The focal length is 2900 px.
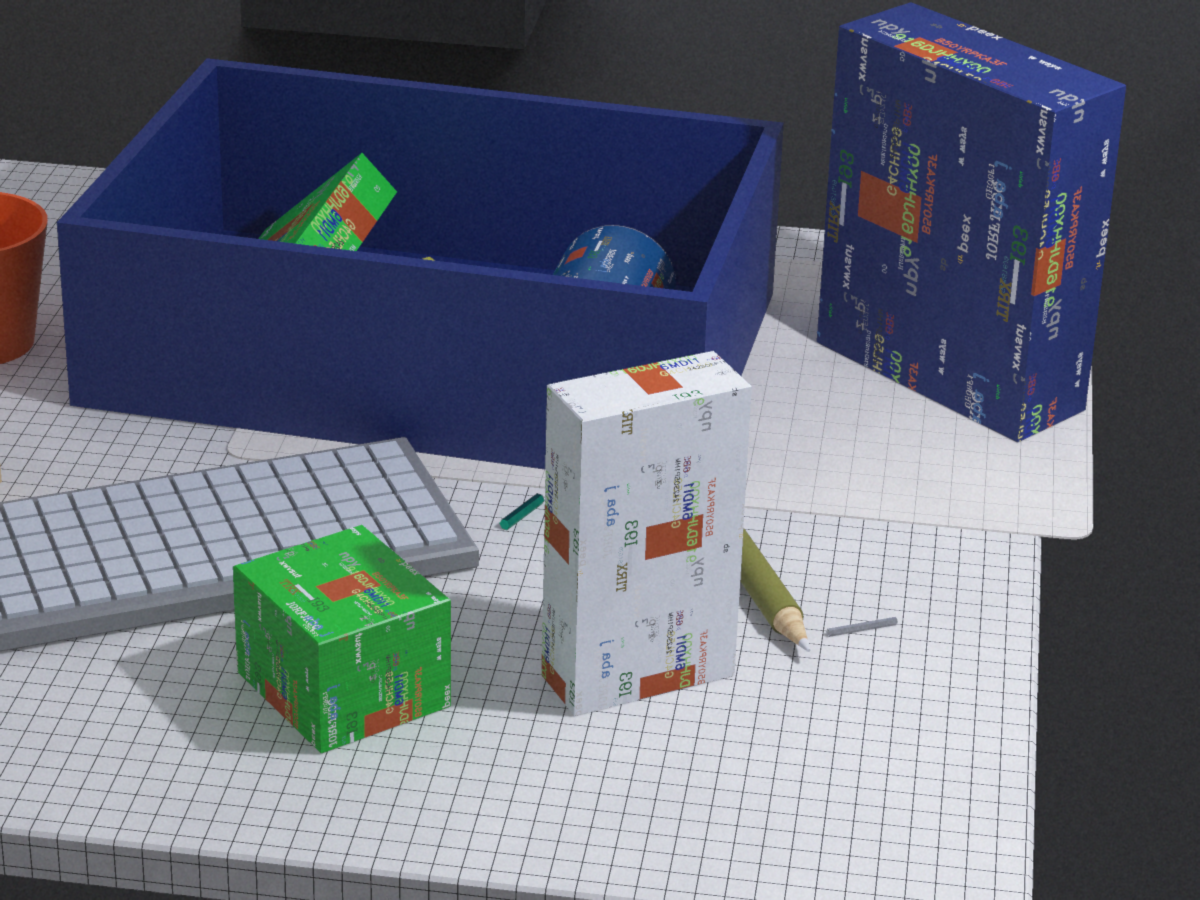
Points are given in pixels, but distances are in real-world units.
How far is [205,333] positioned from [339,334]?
3.21 inches

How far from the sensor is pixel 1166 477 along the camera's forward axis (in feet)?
10.599

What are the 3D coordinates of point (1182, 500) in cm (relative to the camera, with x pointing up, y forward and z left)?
(-5.5, 318.7, -64.0)

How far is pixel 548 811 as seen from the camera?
139.2 centimetres

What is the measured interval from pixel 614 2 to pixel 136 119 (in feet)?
2.725

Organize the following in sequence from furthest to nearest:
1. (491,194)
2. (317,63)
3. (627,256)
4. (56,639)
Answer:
(317,63) > (491,194) > (627,256) > (56,639)

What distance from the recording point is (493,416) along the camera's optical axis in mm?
1664

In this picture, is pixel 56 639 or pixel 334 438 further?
pixel 334 438

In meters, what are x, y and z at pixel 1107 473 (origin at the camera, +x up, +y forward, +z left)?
(-0.026, 3.235, -0.566)

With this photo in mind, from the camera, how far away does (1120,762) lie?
2.754 meters

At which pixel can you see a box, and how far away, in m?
(967, 216), 1.687 m

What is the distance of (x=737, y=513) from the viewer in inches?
56.92

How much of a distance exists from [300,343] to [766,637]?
0.336 metres

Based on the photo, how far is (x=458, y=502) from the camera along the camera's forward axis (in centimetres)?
164.2

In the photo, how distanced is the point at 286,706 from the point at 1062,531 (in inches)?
18.17

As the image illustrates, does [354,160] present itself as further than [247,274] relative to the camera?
Yes

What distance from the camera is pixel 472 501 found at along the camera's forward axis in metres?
1.643

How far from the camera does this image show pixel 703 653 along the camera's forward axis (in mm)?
1479
